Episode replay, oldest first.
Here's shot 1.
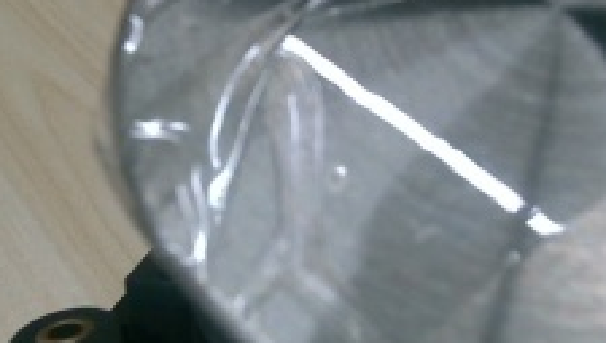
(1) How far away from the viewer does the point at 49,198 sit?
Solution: 19.7 cm
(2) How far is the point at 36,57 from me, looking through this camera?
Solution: 22.7 cm
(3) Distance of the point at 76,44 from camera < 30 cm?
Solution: yes
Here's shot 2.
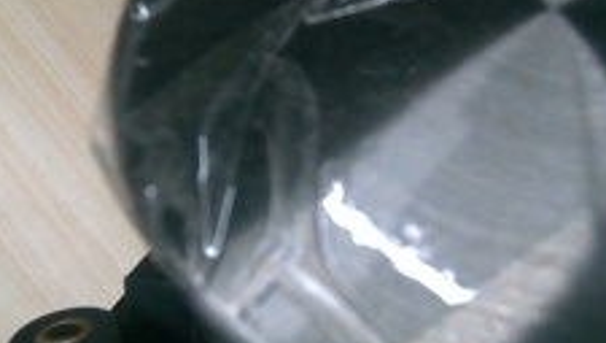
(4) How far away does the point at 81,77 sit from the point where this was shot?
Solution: 29.4 cm
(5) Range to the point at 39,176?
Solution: 28.7 cm
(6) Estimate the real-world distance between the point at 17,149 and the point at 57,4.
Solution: 7.3 cm
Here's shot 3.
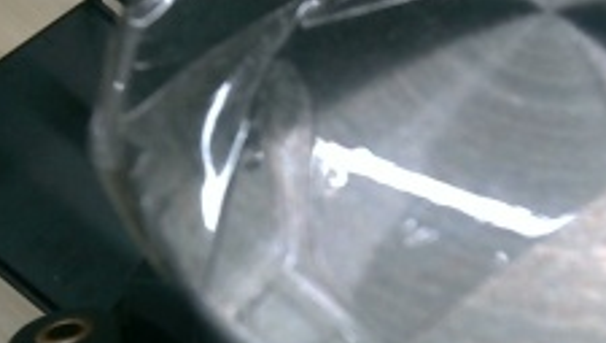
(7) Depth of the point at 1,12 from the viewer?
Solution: 55.5 cm
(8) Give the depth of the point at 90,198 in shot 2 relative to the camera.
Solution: 28.4 cm
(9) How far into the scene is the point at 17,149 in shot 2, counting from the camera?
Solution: 28.9 cm
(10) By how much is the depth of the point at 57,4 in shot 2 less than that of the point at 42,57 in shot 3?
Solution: 22.2 cm
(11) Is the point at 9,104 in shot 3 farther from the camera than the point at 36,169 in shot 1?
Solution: yes
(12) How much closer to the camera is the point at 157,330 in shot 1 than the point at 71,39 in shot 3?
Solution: 45.5 cm
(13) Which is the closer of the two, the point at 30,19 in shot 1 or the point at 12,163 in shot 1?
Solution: the point at 12,163 in shot 1
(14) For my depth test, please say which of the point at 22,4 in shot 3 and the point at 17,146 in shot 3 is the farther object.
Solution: the point at 22,4 in shot 3
